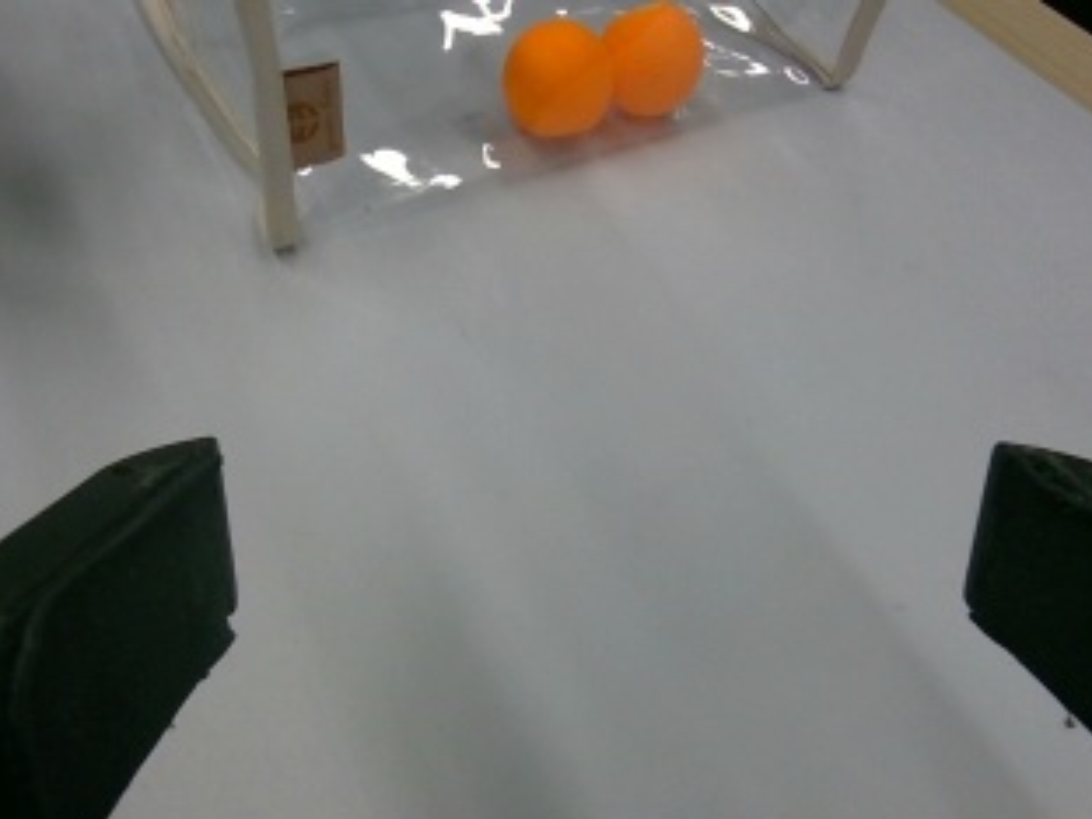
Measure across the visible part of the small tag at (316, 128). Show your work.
Physical size ≈ 2.9 cm
Endpoints: (311, 68), (320, 162)
Size in the image = sqrt((320 - 311)^2 + (162 - 68)^2) = 94 px
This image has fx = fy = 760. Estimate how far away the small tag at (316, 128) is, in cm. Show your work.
Depth = focal length * physical size / size in the image = 760 * 2.9 / 94 = 23.4 cm
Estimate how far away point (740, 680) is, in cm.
19.0
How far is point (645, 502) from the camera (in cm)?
21.4
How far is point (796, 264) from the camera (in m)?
0.268
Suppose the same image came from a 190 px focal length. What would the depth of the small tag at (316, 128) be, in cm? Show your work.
Depth = focal length * physical size / size in the image = 190 * 2.9 / 94 = 5.9 cm
